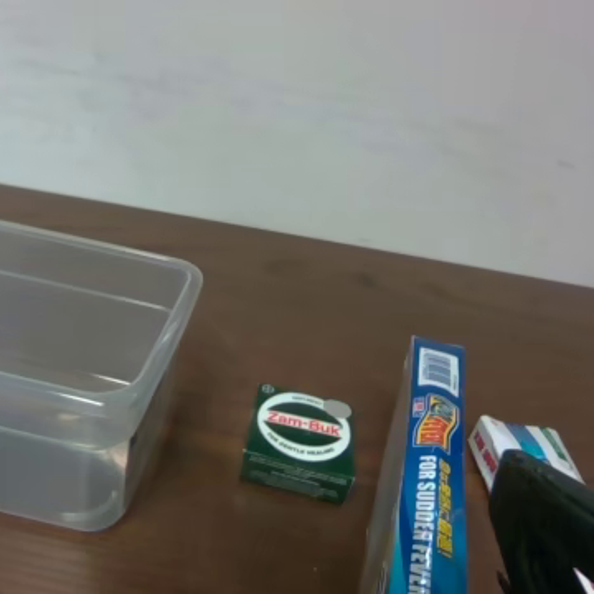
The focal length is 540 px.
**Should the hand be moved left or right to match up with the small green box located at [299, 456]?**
right

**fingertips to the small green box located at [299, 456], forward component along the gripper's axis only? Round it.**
0.16m

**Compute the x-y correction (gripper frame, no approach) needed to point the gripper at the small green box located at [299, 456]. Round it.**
0.04m right and 0.13m down

